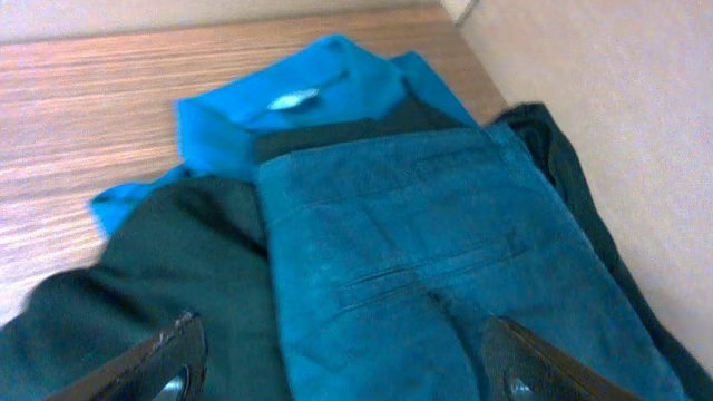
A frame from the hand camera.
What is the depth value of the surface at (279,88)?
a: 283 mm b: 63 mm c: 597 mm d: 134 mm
a
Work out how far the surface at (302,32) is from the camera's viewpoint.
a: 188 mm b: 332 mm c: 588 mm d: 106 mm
b
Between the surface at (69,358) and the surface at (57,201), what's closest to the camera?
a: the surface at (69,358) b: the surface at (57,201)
a
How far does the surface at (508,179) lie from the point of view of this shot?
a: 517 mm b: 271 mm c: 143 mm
b
